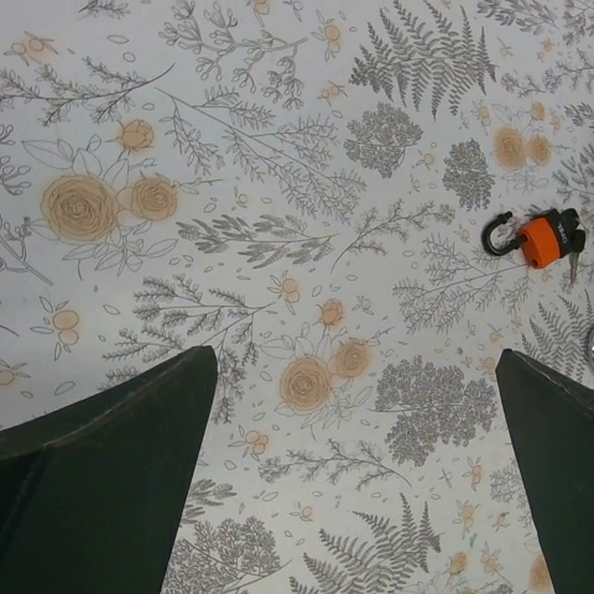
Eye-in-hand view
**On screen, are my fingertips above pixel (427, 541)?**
Yes

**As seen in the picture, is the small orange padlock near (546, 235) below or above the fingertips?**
Above

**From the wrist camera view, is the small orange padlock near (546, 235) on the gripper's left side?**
No

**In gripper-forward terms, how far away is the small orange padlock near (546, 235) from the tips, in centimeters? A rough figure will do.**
25 centimeters

